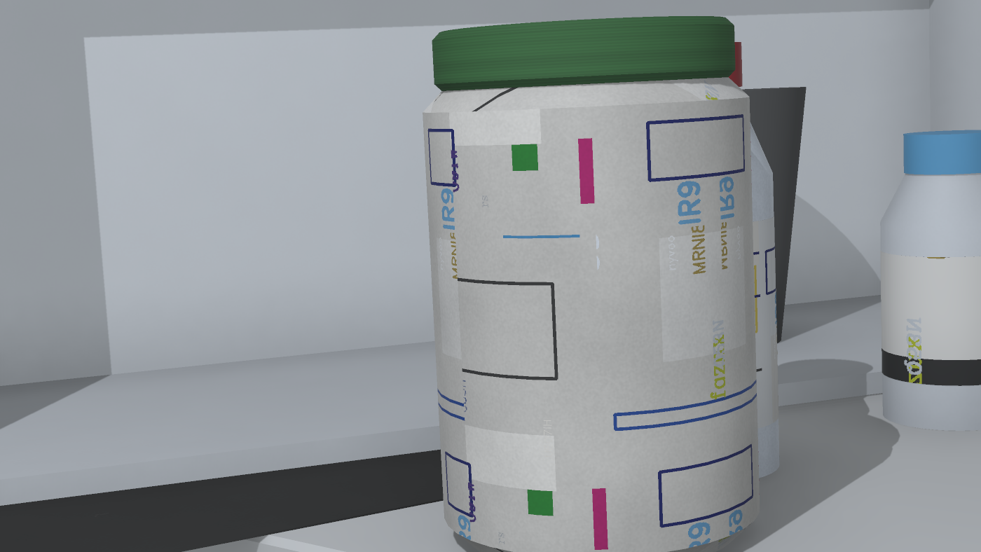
The depth at the jar seen at [593, 285] is 33.7 centimeters.
The range from the camera to the surface at [878, 279] is 71.2 centimeters.
In the comparison between the surface at [423, 242] and the surface at [726, 166], the closer to the camera is the surface at [726, 166].
From the lens, the surface at [584, 47] is about 33.3 centimeters away.
Comparing the surface at [85, 1] and the surface at [434, 464], the smaller distance from the camera belongs to the surface at [434, 464].
The depth at the surface at [394, 443] is 47.5 centimeters.
In the real scene, the jar seen at [593, 285] and the surface at [423, 242] are separated by 30.4 centimeters, point to point.
